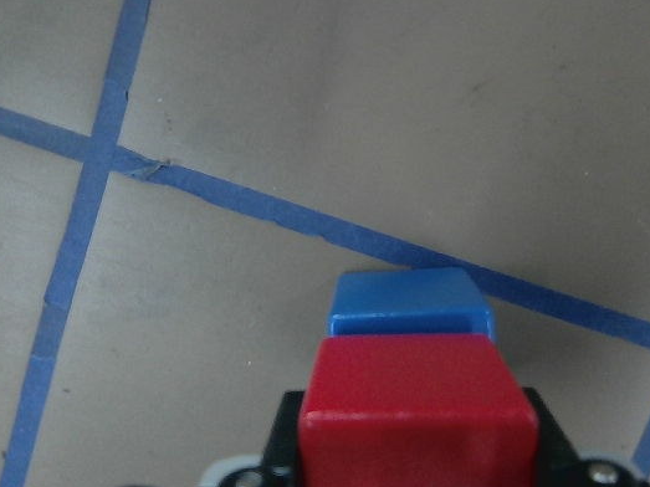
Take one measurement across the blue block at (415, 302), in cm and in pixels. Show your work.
Actual size ≈ 4.9 cm
Opposite edges: (334, 300), (489, 304)
Apparent size = √((489 − 334)² + (304 − 300)²) = 155 px
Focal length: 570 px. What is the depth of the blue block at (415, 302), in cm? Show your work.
Depth = focal length × actual size / apparent size = 570 × 4.9 / 155 = 18.0 cm
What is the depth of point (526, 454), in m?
0.118
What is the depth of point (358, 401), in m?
0.123
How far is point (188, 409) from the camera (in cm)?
22.6
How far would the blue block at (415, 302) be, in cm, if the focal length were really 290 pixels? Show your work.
Depth = focal length × actual size / apparent size = 290 × 4.9 / 155 = 9.2 cm
